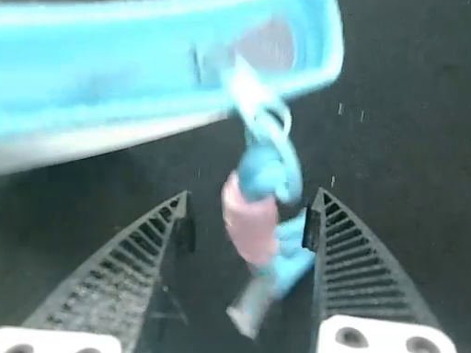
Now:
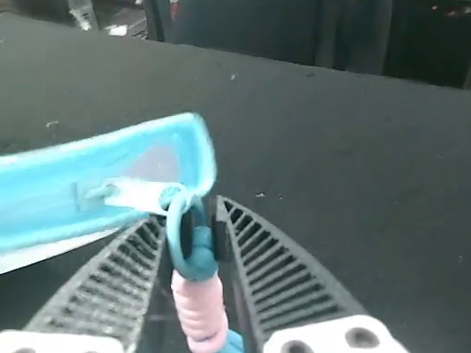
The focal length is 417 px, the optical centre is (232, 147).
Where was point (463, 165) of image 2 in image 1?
out of view
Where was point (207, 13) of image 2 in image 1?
out of view
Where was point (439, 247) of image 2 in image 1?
out of view
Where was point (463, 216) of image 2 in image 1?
out of view
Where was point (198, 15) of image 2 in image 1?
out of view
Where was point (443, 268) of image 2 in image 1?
out of view
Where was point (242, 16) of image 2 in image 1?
out of view
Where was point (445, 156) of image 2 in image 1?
out of view
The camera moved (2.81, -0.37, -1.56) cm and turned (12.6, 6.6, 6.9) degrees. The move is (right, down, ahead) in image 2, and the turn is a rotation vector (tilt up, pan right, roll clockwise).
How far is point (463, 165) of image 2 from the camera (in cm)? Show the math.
Match in image 1: out of view, so can't triangulate
Depth by eye ≈ 33.7 cm
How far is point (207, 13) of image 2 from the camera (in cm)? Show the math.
Match in image 1: out of view, so can't triangulate
Depth by eye ≈ 74.5 cm
